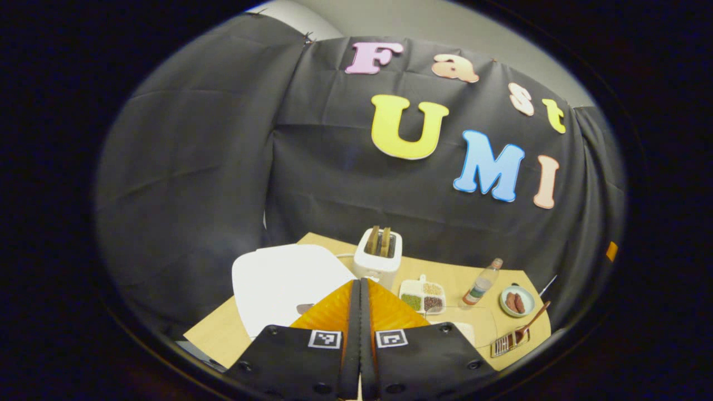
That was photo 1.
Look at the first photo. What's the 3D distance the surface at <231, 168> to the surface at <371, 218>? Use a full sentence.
The 3D distance between the surface at <231, 168> and the surface at <371, 218> comes to 74.1 centimetres.

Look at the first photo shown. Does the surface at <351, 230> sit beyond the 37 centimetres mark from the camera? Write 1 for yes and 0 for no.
1

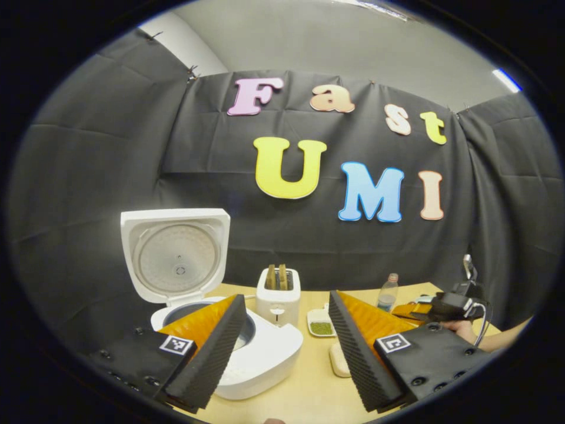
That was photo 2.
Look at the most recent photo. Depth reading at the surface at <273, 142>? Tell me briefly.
The surface at <273, 142> sits 86.9 centimetres from the camera.

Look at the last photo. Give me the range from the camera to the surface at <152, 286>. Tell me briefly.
The surface at <152, 286> is at a depth of 33.6 centimetres.

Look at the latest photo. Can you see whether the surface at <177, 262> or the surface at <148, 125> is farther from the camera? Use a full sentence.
Between the surface at <177, 262> and the surface at <148, 125>, the more distant from the lens is the surface at <148, 125>.

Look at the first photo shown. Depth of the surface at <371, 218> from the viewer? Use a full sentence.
The surface at <371, 218> lies at roughly 86.0 centimetres from the camera.

